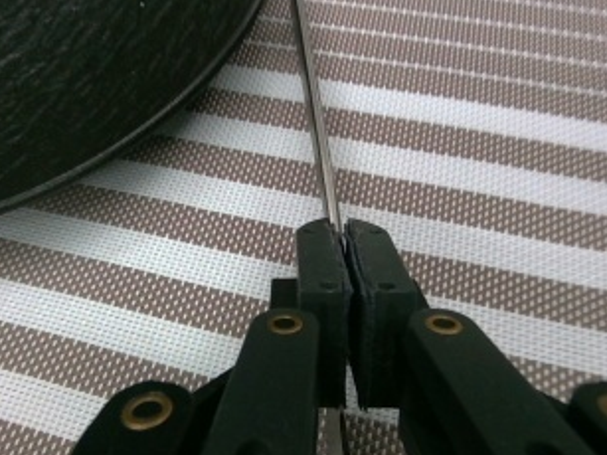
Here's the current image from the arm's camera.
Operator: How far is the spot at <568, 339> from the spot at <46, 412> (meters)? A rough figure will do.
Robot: 0.13
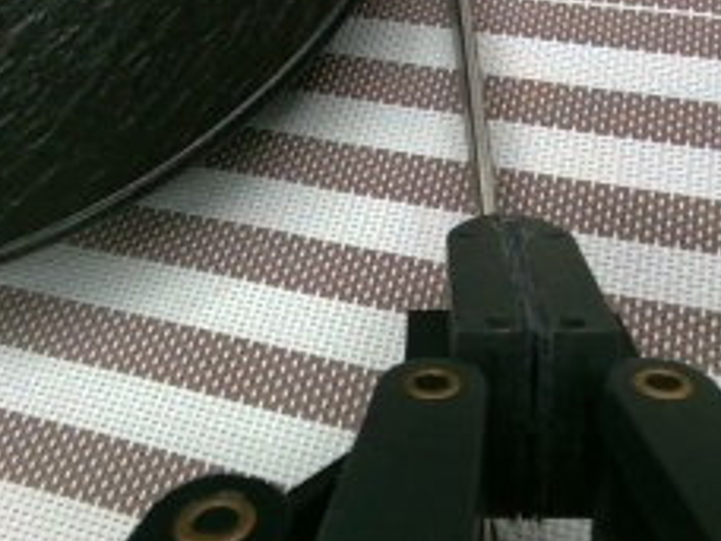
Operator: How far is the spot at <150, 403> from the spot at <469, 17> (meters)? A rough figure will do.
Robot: 0.10
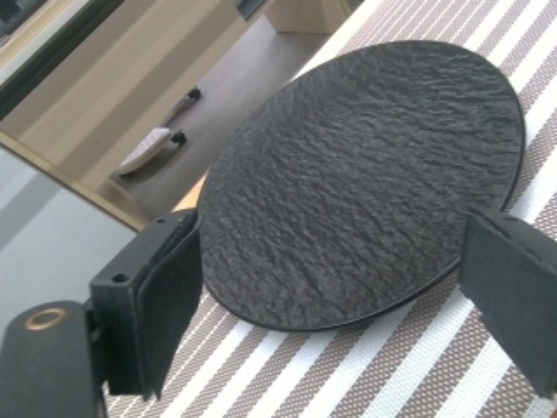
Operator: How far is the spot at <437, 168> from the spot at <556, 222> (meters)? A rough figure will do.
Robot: 0.06
